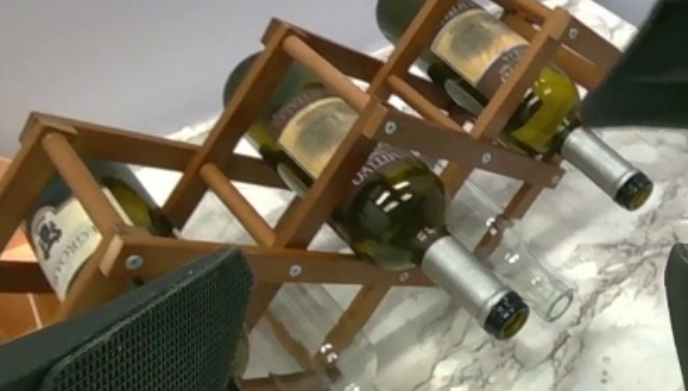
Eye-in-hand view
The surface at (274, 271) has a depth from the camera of 44.6 cm.
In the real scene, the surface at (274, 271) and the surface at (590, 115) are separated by 20.6 cm, point to point.
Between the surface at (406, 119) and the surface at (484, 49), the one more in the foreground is the surface at (406, 119).
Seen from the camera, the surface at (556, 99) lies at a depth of 53.2 cm.
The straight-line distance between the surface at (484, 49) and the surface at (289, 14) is 29.8 cm.
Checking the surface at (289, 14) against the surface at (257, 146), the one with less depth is the surface at (257, 146).
